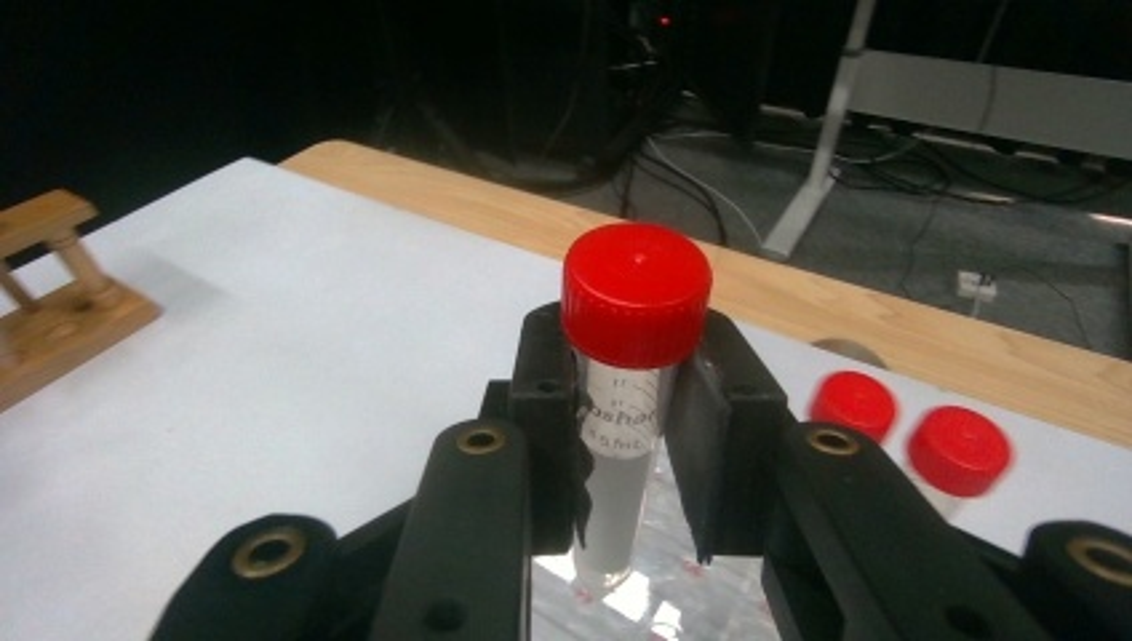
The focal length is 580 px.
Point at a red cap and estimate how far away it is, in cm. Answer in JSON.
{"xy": [634, 271], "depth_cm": 7.1}
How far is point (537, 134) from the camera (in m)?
1.557
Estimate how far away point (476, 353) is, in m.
0.347
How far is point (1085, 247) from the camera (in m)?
1.411
